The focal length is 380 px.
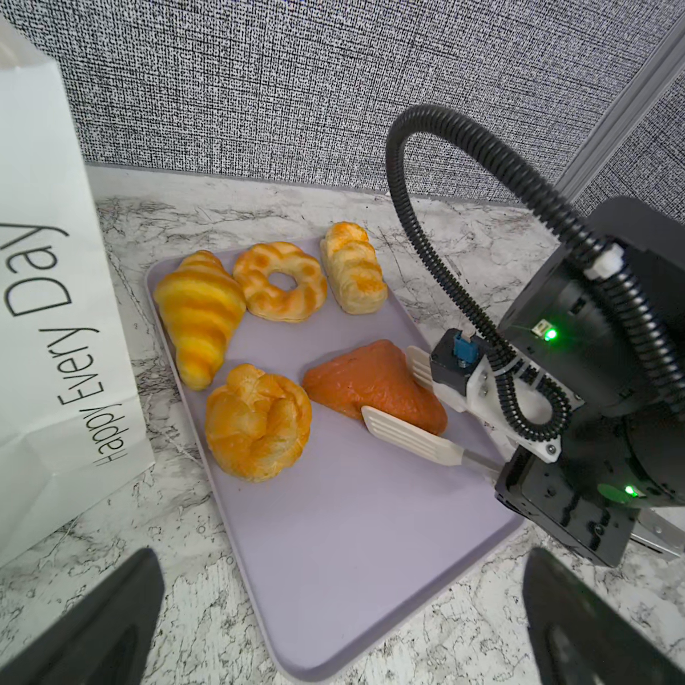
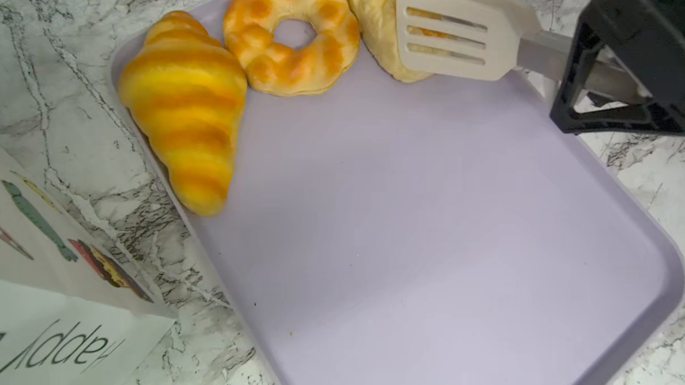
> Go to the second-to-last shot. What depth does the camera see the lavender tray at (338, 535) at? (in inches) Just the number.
12.4
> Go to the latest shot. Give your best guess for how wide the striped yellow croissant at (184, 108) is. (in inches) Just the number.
2.9
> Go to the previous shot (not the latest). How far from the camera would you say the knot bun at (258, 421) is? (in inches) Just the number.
11.7
